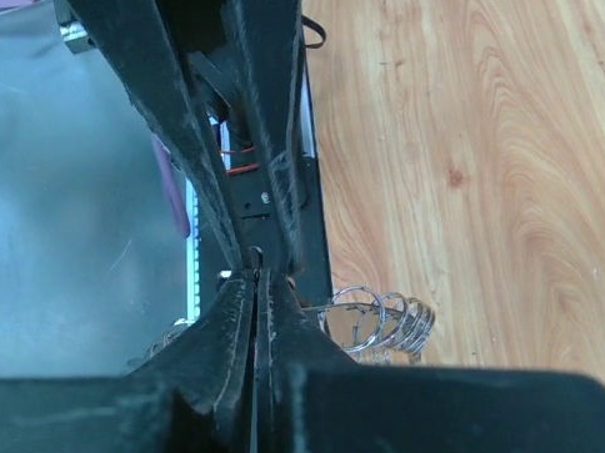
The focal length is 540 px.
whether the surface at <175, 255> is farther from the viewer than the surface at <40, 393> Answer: Yep.
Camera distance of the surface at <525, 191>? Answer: 0.453 metres.
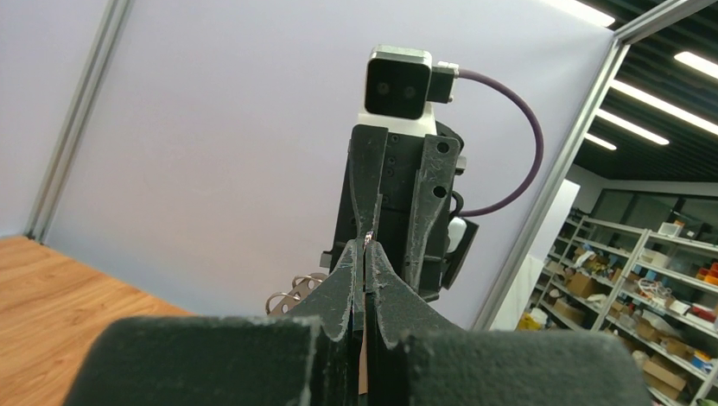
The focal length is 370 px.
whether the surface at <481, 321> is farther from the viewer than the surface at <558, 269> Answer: Nope.
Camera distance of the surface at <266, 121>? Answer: 0.835 metres.
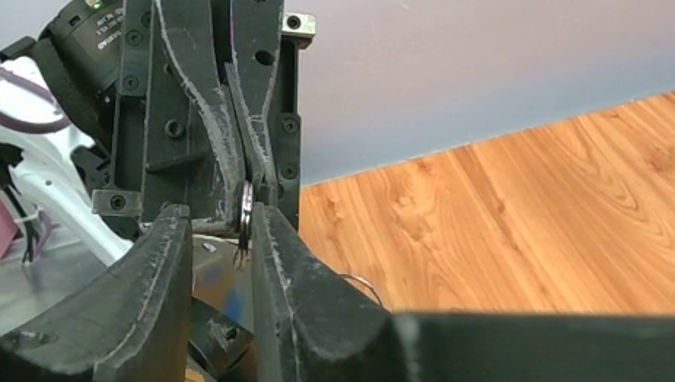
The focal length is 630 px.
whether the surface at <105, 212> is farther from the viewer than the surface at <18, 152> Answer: Nope.
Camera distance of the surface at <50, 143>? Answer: 0.429 metres.
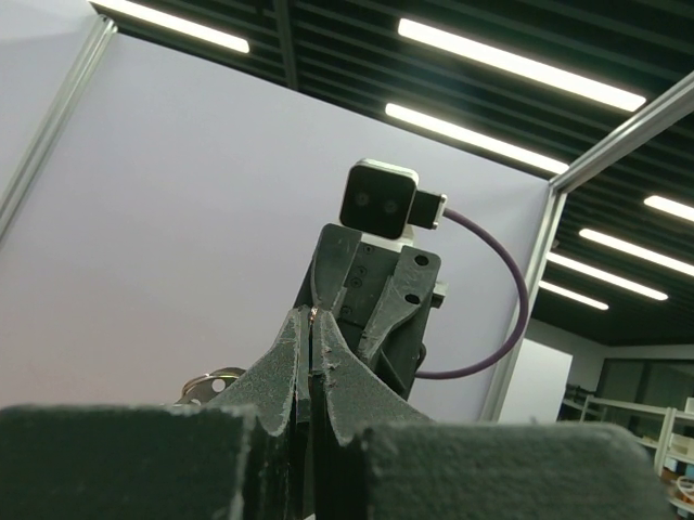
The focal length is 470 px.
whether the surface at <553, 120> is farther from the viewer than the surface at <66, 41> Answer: Yep.
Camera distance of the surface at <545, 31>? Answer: 2.074 metres.
